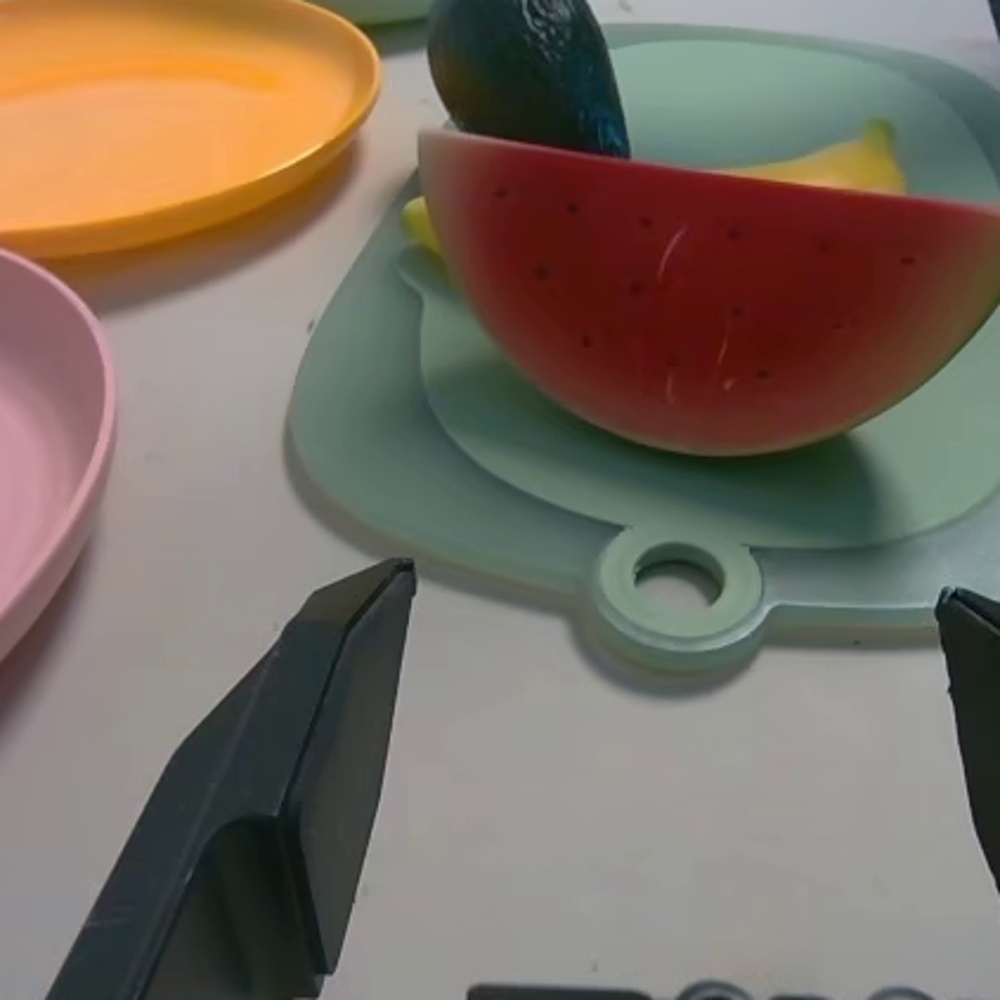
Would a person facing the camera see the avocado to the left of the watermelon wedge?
no
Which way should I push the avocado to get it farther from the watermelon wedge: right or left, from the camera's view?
left
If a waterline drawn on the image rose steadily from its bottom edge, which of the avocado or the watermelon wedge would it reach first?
the watermelon wedge
